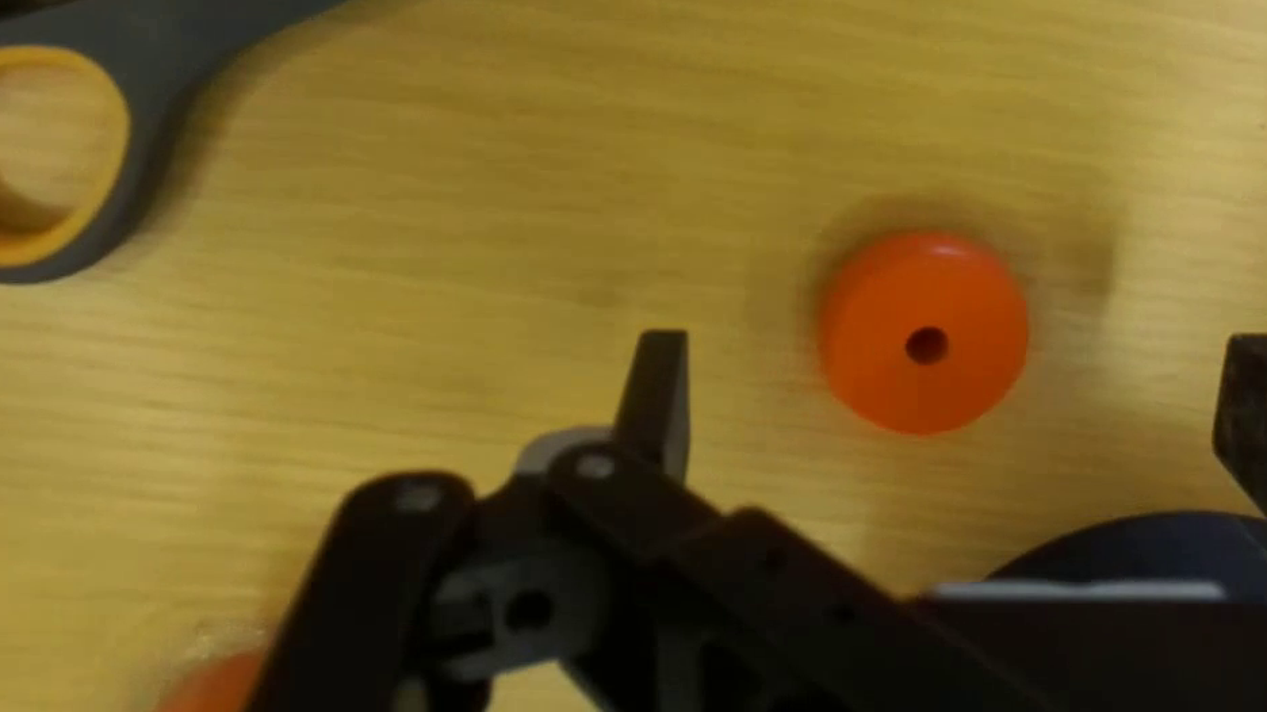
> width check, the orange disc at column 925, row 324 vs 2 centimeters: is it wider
yes
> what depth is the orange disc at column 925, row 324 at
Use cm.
17.2 centimeters
